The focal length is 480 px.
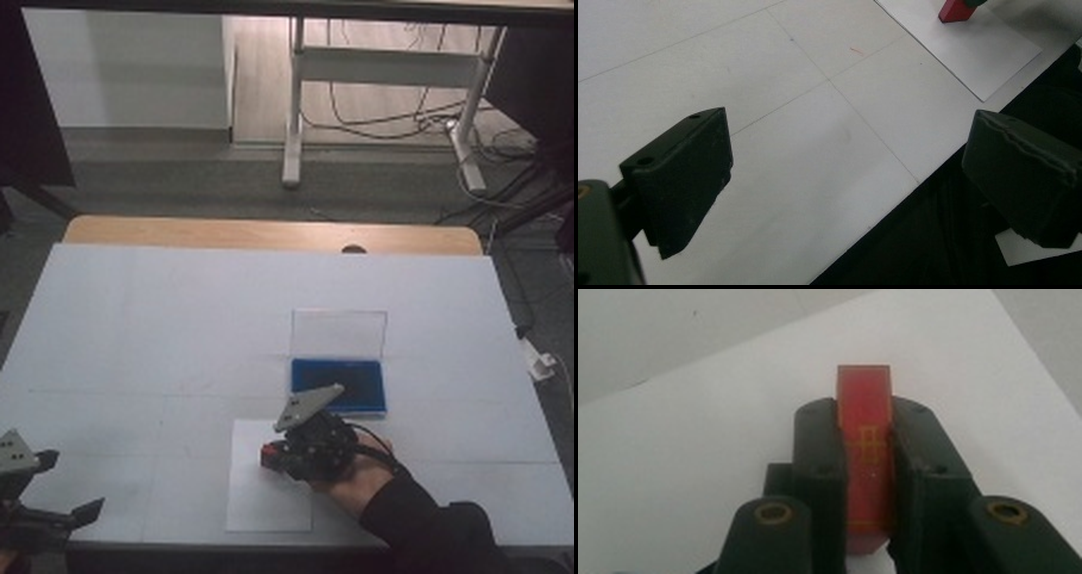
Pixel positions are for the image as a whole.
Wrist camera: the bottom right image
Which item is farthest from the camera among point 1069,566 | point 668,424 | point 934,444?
point 668,424

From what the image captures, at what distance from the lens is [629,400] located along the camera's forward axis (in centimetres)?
14.0

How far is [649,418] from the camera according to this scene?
13.8 centimetres

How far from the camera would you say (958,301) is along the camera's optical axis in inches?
5.81

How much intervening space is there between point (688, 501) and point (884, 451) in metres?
0.062

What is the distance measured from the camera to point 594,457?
134 millimetres

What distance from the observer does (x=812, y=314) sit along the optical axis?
14.9 cm

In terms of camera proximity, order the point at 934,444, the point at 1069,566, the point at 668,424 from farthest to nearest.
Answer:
the point at 668,424 → the point at 934,444 → the point at 1069,566

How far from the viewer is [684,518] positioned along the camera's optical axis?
0.127m

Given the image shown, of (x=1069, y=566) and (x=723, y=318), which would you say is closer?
(x=1069, y=566)

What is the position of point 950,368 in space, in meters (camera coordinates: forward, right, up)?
(0.139, 0.035, 0.019)

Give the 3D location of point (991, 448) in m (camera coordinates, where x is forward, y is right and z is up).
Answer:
(0.130, 0.044, -0.005)

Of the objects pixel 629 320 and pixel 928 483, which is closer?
pixel 928 483

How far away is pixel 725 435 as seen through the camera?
0.135 m

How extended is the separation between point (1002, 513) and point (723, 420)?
0.087m

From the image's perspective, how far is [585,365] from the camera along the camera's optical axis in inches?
5.73

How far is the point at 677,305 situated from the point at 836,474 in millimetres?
101

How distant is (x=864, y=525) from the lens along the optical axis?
89 millimetres

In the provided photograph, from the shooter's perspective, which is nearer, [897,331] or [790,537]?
[790,537]

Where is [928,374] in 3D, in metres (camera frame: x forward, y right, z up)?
(0.139, 0.029, 0.017)

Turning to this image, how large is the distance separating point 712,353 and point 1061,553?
0.113 metres

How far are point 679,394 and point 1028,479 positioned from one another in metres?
0.101

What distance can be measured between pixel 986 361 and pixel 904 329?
26 millimetres
